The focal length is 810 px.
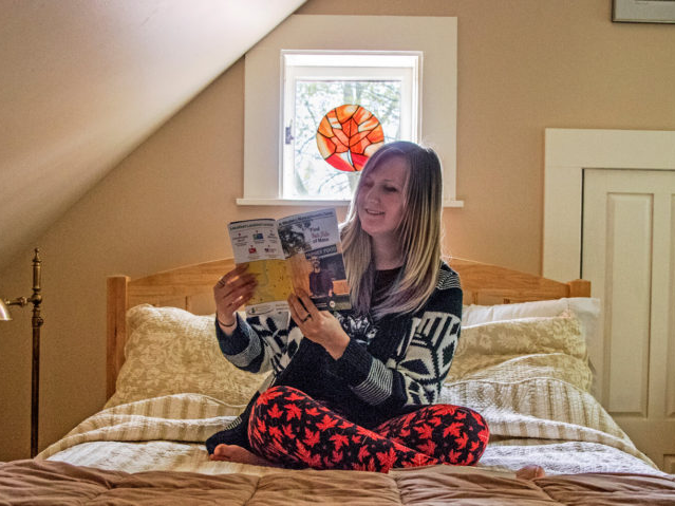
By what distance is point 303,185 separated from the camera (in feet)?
9.66

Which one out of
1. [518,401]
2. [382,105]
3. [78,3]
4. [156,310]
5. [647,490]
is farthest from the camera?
[382,105]

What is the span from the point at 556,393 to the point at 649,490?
833mm

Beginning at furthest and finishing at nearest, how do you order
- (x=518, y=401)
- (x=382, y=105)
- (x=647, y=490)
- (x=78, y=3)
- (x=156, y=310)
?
1. (x=382, y=105)
2. (x=156, y=310)
3. (x=518, y=401)
4. (x=78, y=3)
5. (x=647, y=490)

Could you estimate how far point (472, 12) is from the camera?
2844 millimetres

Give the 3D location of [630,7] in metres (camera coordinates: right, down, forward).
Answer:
(1.03, -0.86, 2.83)

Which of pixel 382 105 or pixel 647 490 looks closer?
pixel 647 490

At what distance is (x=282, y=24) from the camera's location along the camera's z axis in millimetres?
2822

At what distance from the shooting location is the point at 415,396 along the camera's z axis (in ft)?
5.43

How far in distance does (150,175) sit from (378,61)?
0.91m

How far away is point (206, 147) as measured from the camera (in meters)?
2.83

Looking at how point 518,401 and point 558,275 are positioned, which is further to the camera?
point 558,275

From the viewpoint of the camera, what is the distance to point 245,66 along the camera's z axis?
282 cm

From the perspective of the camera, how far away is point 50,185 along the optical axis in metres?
2.46

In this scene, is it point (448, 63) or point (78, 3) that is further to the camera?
point (448, 63)

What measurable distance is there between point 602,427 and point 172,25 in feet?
4.96

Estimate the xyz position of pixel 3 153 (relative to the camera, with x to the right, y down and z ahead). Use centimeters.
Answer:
(-82, -24, 199)

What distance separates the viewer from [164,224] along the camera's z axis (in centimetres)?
281

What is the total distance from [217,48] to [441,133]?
82 cm

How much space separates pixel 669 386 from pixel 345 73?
63.1 inches

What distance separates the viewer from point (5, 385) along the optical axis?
2788 mm

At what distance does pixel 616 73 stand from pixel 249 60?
1.30 metres

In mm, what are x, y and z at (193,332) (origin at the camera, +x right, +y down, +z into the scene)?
(-418, 231, 2358)
